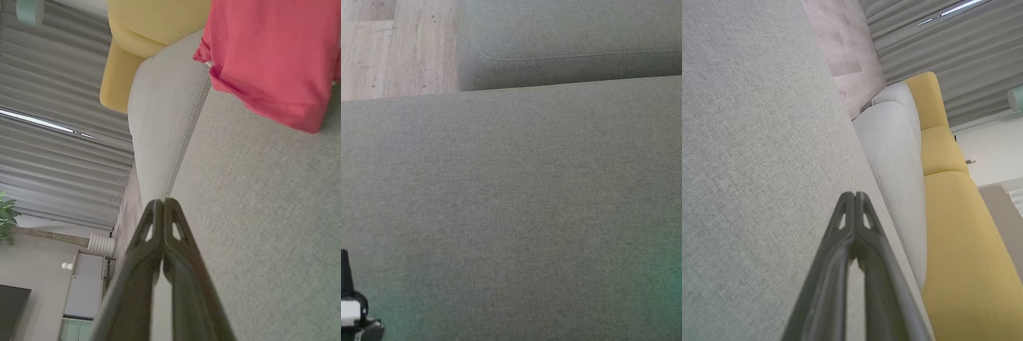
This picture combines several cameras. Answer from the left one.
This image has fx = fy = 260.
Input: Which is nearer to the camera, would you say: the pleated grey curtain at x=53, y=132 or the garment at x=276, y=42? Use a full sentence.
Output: In this photo, of the pleated grey curtain at x=53, y=132 and the garment at x=276, y=42, the one closer to the camera is the garment.
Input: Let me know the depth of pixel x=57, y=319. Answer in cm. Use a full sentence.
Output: The estimated depth of pixel x=57, y=319 from the camera is 249.8 cm.
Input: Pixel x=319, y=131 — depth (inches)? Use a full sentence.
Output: Pixel x=319, y=131 lies at roughly 6.6 in from the camera.
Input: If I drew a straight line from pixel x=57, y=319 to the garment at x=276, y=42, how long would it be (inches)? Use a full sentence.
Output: The distance separating pixel x=57, y=319 and the garment at x=276, y=42 is roughly 120.6 in.
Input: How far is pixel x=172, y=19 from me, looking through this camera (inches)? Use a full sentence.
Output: Seen from the camera, pixel x=172, y=19 lies at a depth of 34.0 in.
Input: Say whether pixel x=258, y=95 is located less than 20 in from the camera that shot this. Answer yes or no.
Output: Yes
